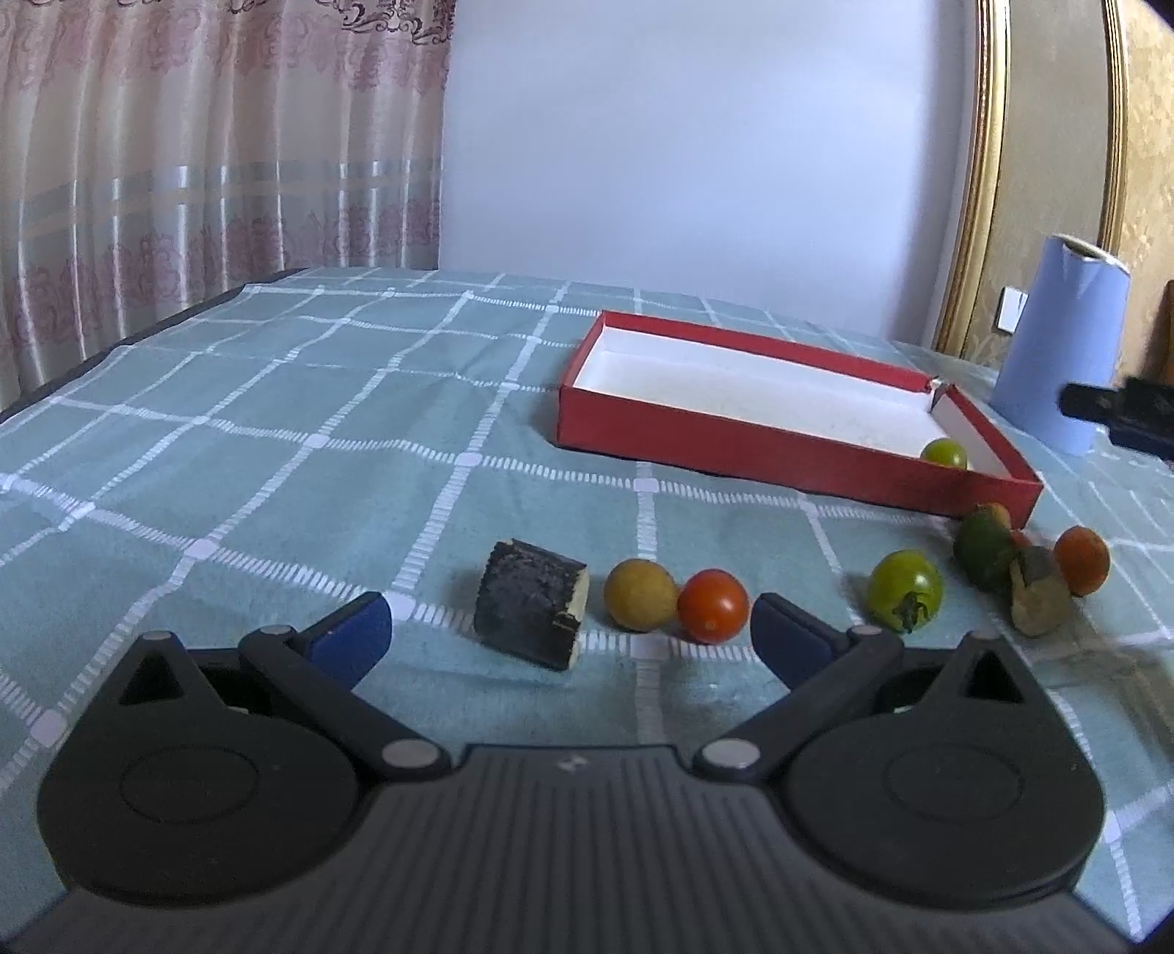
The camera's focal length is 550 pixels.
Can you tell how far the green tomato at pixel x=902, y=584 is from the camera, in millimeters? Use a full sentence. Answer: The camera sees the green tomato at pixel x=902, y=584 at a depth of 180 mm.
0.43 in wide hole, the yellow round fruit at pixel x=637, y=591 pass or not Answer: No.
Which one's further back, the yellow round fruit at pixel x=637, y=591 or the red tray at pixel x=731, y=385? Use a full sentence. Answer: Of the yellow round fruit at pixel x=637, y=591 and the red tray at pixel x=731, y=385, the more distant from the viewpoint is the red tray.
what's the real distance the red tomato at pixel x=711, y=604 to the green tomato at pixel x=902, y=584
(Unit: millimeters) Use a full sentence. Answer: The red tomato at pixel x=711, y=604 and the green tomato at pixel x=902, y=584 are 81 mm apart.
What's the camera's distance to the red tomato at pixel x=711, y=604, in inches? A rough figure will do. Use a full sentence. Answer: The camera sees the red tomato at pixel x=711, y=604 at a depth of 7 in.
